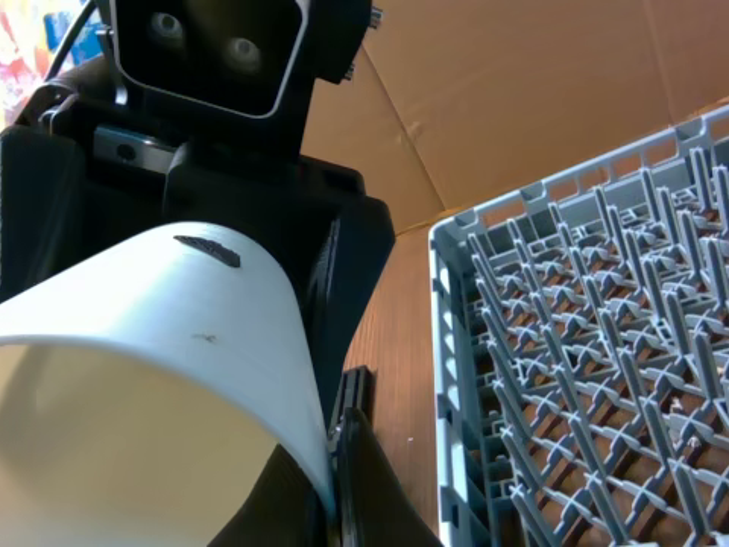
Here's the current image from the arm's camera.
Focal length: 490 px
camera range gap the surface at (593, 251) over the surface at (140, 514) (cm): 53.6
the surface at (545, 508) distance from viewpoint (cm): 44.3
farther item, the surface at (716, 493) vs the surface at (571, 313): surface at (571, 313)
